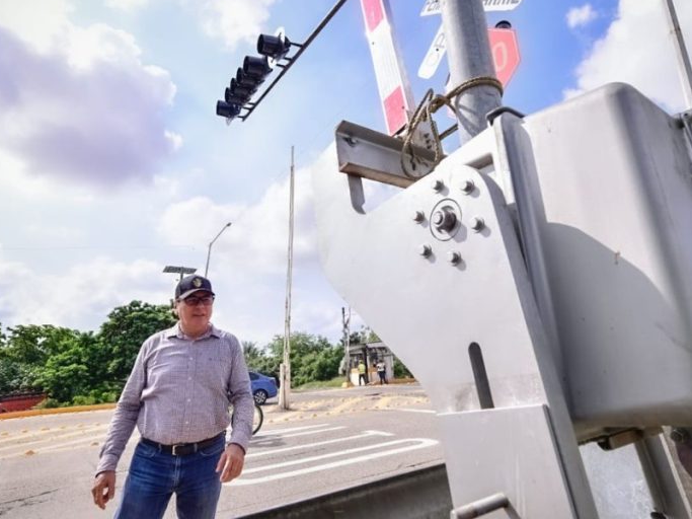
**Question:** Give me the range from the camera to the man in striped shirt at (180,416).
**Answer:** about 2.56 m

